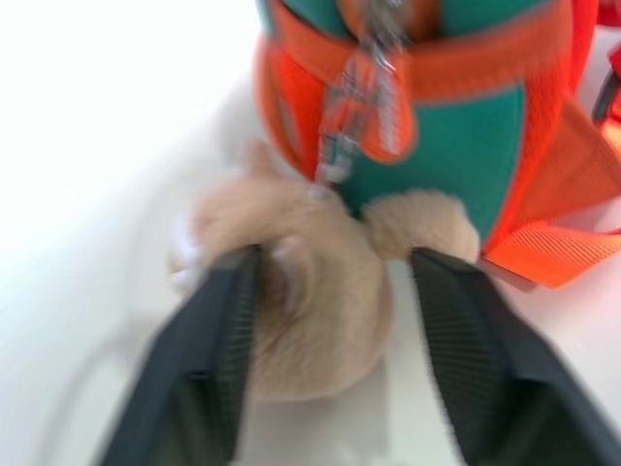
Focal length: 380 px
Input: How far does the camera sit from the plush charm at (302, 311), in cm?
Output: The depth is 9.5 centimetres.
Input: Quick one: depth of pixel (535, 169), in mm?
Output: Around 112 millimetres.
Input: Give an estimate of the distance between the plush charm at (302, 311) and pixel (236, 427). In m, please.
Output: 0.031 metres or so.
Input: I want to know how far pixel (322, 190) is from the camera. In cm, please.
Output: Depth: 10.9 centimetres.
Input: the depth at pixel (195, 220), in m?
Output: That's 0.105 metres.
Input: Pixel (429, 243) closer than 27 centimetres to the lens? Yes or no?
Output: yes
